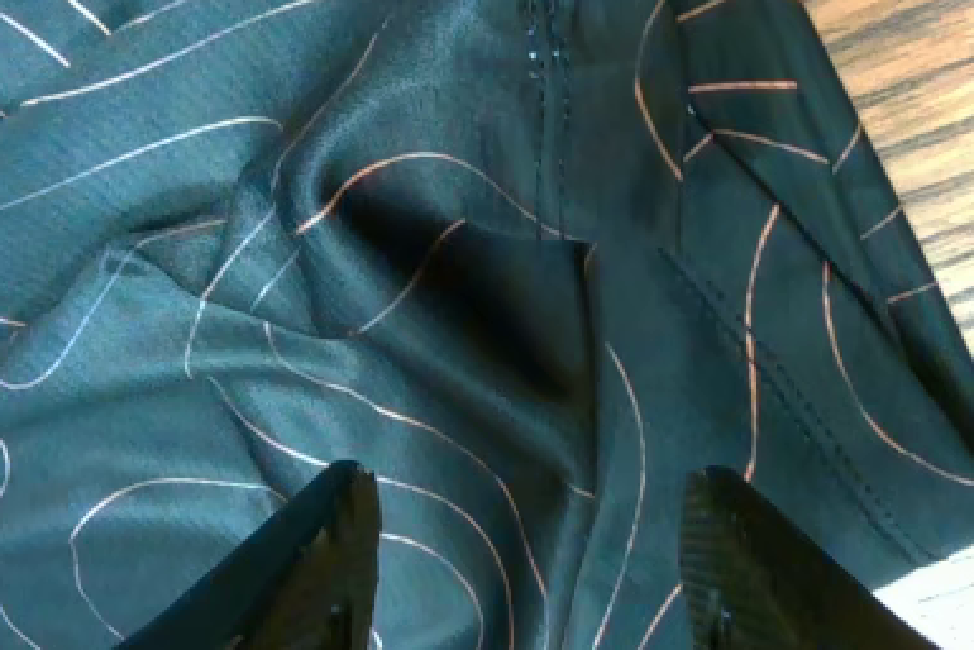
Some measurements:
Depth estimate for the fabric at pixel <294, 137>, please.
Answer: 13.5 centimetres, roughly.
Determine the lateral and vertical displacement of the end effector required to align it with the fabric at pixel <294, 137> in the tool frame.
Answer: The move is 3.8 centimetres left and 2.5 centimetres up.
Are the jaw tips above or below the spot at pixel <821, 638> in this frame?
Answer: The jaw tips appear above the spot at pixel <821, 638> in the frame.
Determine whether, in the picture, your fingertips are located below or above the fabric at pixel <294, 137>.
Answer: In the picture, the fingertips are below the fabric at pixel <294, 137>.
